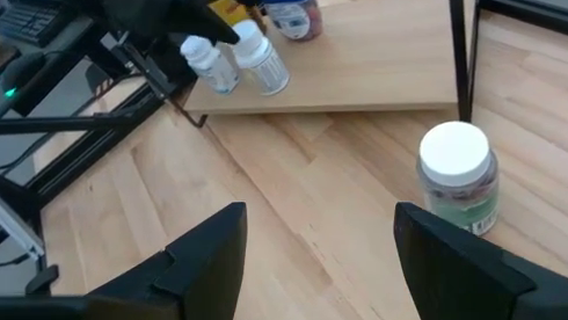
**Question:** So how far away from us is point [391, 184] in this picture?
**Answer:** 42.0 centimeters

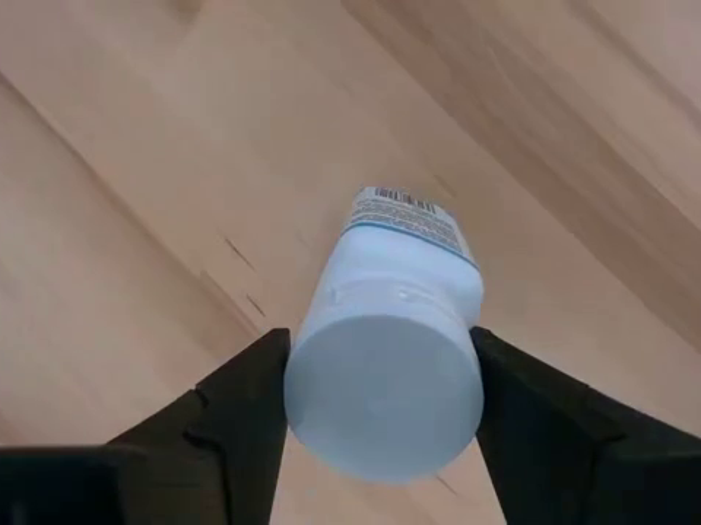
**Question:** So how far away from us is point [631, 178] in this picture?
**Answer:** 15.7 centimeters

